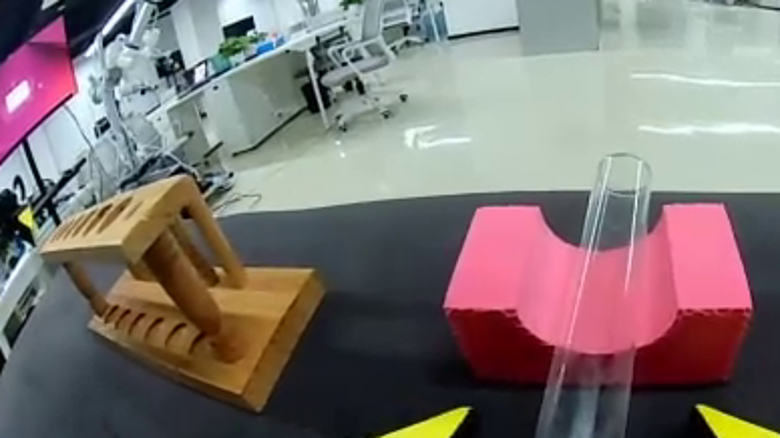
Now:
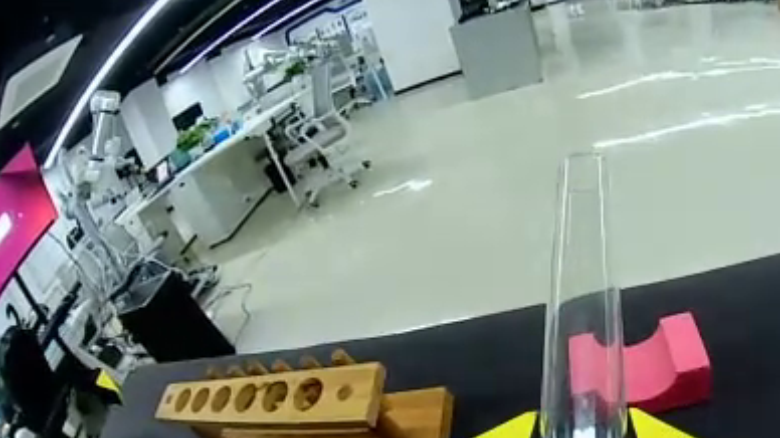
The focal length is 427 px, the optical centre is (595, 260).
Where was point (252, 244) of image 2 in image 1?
[273, 157]
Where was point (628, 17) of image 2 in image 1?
[697, 8]
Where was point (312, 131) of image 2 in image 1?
[356, 57]
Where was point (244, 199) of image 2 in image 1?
[276, 114]
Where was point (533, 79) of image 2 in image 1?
[590, 46]
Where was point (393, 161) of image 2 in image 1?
[431, 100]
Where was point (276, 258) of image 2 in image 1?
[292, 174]
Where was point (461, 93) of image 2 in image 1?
[514, 48]
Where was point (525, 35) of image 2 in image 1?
[589, 1]
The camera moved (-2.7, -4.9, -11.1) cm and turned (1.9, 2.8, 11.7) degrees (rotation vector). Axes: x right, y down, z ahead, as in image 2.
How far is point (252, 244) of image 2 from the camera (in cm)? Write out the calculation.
Same point in image 1: (273, 157)
Lens distortion: too large to triangulate
Estimated depth ≈ 239.1 cm
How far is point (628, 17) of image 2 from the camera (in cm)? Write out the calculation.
Same point in image 1: (697, 8)
Lens distortion: too large to triangulate
Estimated depth ≈ 480.5 cm
